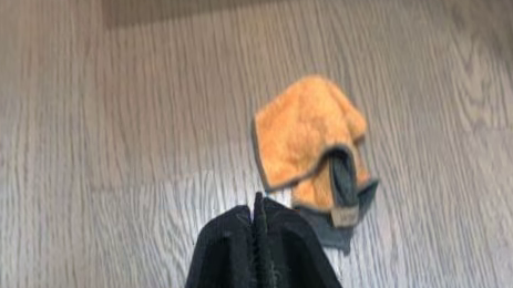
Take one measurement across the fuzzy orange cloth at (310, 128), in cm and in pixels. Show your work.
Real span ≈ 13.9 cm
Edges: (305, 77), (318, 210)
Apparent span = sqrt((318 - 305)^2 + (210 - 77)^2) = 134 px
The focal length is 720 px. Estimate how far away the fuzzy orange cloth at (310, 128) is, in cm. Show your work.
Distance = focal length * real span / apparent span = 720 * 13.9 / 134 = 74.7 cm
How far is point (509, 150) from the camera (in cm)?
71.2
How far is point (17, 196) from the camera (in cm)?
73.5
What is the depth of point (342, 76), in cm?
73.8
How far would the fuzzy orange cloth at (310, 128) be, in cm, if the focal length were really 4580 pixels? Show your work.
Distance = focal length * real span / apparent span = 4580 * 13.9 / 134 = 475.1 cm
